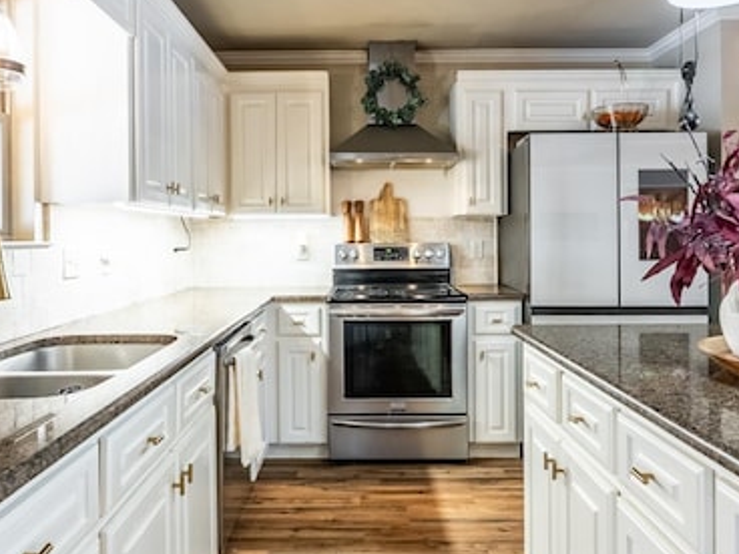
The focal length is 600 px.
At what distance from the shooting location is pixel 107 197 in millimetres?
2065

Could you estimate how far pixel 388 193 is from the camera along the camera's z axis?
12.6 ft

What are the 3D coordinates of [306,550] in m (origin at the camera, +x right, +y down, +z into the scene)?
(-0.25, 1.07, 2.41)

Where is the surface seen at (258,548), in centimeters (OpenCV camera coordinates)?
(-44, 107, 243)

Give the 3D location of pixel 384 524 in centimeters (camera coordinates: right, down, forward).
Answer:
(6, 106, 264)

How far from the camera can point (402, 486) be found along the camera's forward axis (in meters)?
3.03

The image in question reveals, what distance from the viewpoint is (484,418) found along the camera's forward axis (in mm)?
3316

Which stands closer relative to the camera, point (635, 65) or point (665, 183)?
point (665, 183)

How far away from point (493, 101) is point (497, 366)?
61.2 inches

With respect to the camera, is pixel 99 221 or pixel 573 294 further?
pixel 573 294

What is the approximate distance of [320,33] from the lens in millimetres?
3480

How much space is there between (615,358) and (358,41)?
274cm

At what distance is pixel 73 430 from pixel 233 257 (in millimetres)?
2883

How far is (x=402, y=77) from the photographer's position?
11.5 feet

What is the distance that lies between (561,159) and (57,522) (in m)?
2.85

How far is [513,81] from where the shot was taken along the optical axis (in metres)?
3.52

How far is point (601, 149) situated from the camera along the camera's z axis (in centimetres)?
317

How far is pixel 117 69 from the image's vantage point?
2061 mm

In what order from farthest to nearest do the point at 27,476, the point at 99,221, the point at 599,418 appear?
1. the point at 99,221
2. the point at 599,418
3. the point at 27,476

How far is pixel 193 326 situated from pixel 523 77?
2.46 metres

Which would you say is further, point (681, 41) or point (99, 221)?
point (681, 41)

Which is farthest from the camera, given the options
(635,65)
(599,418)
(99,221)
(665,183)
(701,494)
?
(635,65)

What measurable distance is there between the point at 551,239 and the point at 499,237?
2.30 feet
